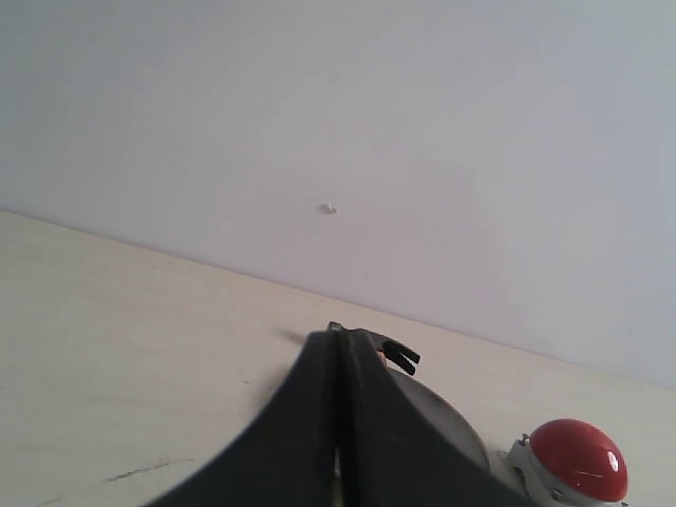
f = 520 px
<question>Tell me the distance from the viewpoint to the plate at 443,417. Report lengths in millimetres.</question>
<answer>550</answer>
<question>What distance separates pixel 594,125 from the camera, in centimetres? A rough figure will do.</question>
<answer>70</answer>
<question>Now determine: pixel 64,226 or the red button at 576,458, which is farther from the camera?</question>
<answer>pixel 64,226</answer>
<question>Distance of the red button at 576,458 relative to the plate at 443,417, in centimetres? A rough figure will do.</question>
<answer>13</answer>
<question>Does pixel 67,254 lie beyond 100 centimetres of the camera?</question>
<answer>No</answer>
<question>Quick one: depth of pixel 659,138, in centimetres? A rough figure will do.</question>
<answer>72</answer>
